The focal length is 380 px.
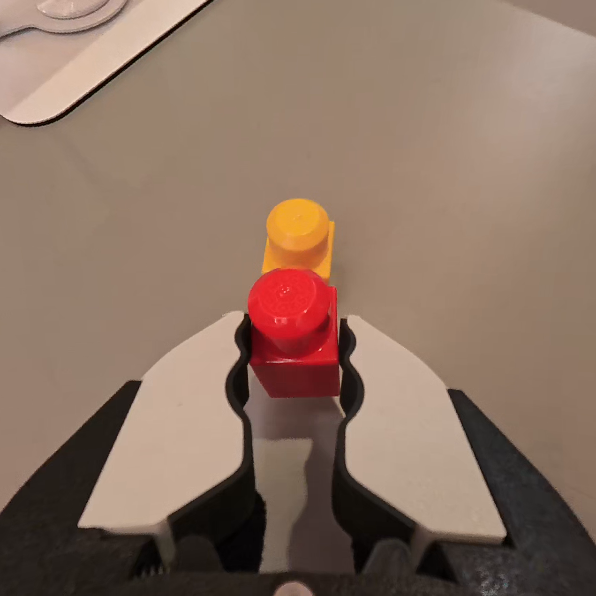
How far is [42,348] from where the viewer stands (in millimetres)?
203

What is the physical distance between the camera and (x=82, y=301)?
0.216 m

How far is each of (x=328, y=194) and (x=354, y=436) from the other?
0.190 metres

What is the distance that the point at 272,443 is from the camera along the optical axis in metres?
0.176

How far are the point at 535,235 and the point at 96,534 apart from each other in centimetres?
24.9

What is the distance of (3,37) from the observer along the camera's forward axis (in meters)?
0.317

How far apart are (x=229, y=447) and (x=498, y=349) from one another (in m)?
0.169

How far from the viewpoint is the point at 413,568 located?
60mm

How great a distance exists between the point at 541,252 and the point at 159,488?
0.232m

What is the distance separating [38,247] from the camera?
0.233 metres

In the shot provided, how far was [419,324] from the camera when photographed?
0.662 feet

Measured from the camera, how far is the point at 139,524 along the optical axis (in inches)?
2.27

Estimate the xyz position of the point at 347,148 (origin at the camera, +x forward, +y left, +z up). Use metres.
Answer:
(0.259, -0.032, 0.093)

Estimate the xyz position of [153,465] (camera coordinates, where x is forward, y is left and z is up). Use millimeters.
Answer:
(68, 28, -32)

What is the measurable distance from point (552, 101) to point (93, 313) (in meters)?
0.321

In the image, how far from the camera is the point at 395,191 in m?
0.242

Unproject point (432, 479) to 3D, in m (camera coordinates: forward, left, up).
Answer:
(0.067, -0.025, -0.035)

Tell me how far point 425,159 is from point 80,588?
265 mm
